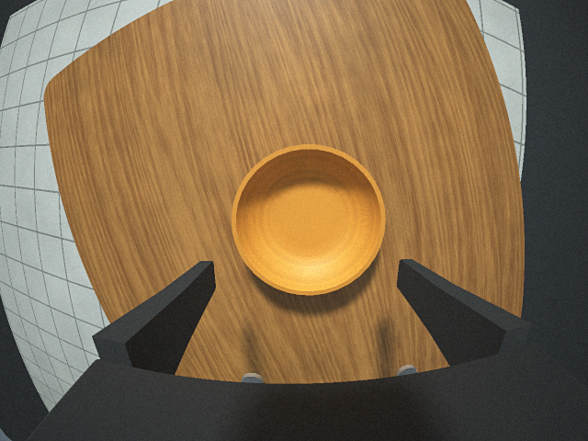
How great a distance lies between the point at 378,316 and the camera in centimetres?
21.0

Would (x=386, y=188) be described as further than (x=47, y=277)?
No

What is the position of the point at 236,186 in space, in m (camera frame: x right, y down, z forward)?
(-0.041, -0.024, 0.193)

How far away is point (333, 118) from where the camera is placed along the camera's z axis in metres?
0.182

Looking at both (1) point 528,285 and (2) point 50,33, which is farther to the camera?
(1) point 528,285

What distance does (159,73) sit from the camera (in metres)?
0.177

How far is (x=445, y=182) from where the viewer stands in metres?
0.187

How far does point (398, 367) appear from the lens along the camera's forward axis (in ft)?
0.725

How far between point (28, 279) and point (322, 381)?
358 mm

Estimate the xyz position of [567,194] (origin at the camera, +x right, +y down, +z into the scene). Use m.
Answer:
(1.192, -0.114, 0.788)

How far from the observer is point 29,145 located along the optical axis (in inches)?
7.49

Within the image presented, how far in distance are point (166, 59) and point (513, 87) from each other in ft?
0.947

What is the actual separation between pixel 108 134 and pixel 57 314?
0.732 ft

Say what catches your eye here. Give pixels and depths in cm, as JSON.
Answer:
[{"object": "bowl", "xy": [308, 220], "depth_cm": 19.2}]

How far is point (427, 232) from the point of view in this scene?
0.641ft

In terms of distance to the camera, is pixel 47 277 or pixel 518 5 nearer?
pixel 47 277

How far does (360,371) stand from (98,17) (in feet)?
1.354

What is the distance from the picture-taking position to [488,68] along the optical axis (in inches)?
6.54
